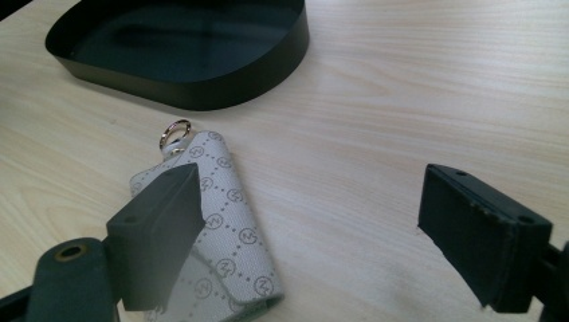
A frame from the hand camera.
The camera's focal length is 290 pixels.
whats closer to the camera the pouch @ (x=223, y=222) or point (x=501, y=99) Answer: The pouch @ (x=223, y=222)
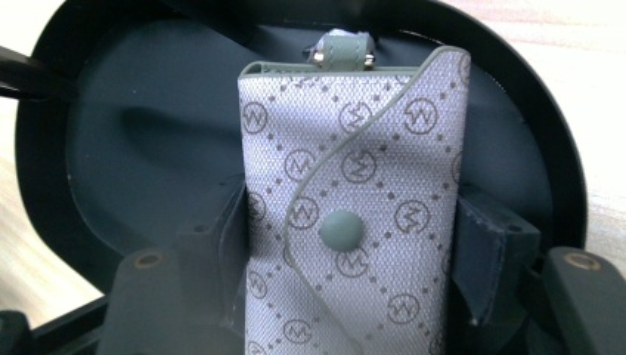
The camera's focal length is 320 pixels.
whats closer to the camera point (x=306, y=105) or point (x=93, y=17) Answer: Point (x=306, y=105)
